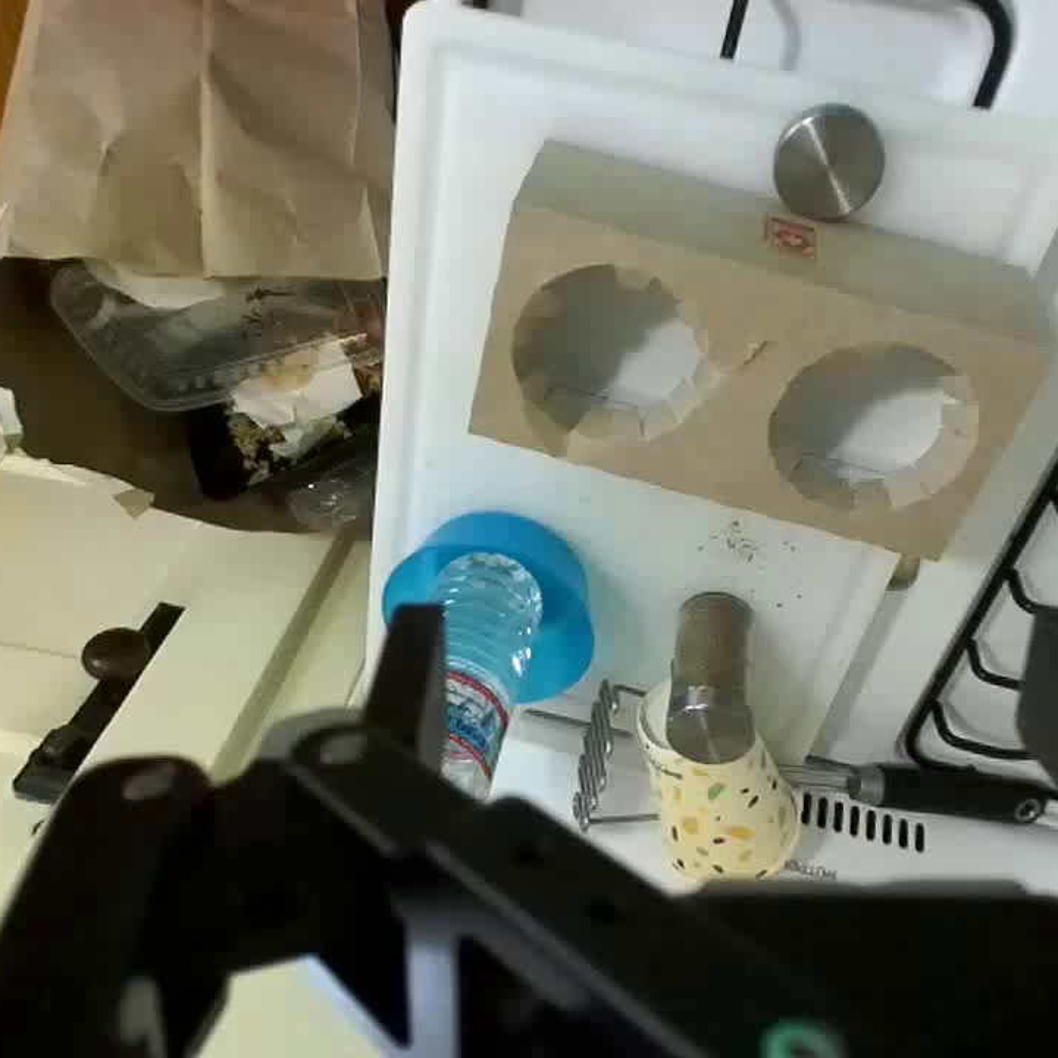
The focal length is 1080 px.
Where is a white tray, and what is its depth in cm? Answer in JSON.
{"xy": [510, 83], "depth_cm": 45.7}
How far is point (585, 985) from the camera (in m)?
0.077
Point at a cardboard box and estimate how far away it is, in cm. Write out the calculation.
Location: (830, 310)
Edges: (497, 282), (1015, 426)
Apparent size = sqrt((1015 - 497)^2 + (426 - 282)^2) = 538 px
Actual size ≈ 21.2 cm
Depth = focal length * actual size / apparent size = 1080 * 21.2 / 538 = 42.6 cm
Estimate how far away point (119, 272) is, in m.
0.693
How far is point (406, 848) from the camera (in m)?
0.094
